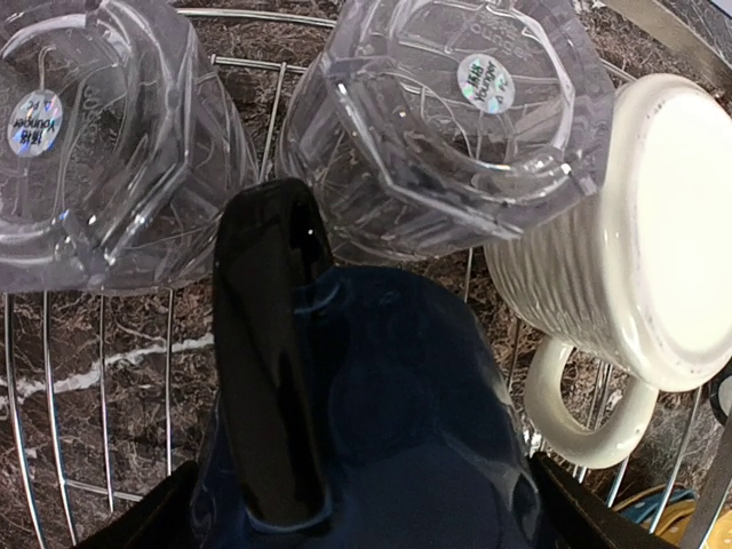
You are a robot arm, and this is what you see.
I'd like to know the distance between the point at (352, 463) and the point at (525, 212). (in cm) Just the number. 5.7
Who is nearer to the camera, the point at (416, 65) or the point at (305, 53)? point at (416, 65)
The point at (687, 223) is how far from the point at (586, 299)? (in cm) Just the number. 4.2
Say the depth of the point at (586, 299). (in cm) Just the number. 8.8
From the viewpoint of this shot, is the point at (687, 223) under 5.7 centimetres away? Return a boolean. False
distance from camera to the point at (525, 212)? (in cm) Just the number. 7.1
